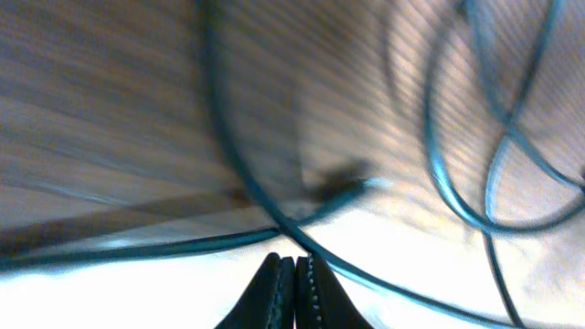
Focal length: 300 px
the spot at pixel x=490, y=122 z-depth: 5.7 inches
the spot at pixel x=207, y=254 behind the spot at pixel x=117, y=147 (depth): 1.0 inches
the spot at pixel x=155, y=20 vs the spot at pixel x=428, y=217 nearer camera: the spot at pixel x=155, y=20
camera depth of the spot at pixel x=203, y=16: 2.7 inches
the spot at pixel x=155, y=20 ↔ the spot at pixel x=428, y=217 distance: 5.7 inches
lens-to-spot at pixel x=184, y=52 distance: 2.7 inches
